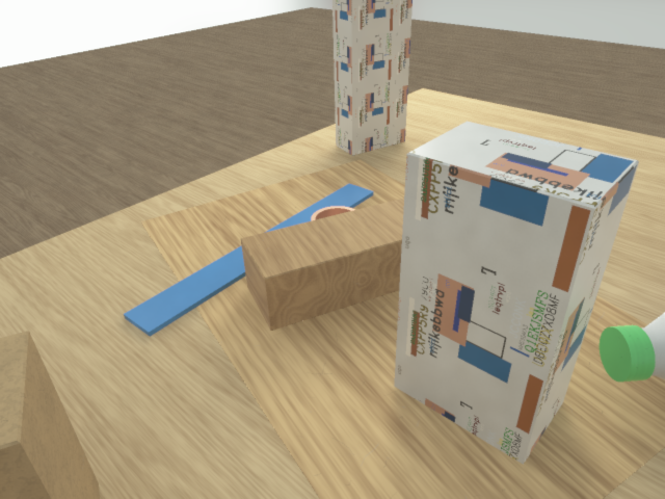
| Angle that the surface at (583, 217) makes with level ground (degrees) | 90 |
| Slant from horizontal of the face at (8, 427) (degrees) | 0 |
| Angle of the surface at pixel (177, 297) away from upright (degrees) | 90 |
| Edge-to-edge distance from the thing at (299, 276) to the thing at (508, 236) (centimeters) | 6 |
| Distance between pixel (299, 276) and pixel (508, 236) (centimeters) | 16 |
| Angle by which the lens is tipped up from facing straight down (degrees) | 57 |
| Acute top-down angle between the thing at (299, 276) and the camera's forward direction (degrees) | 66 |
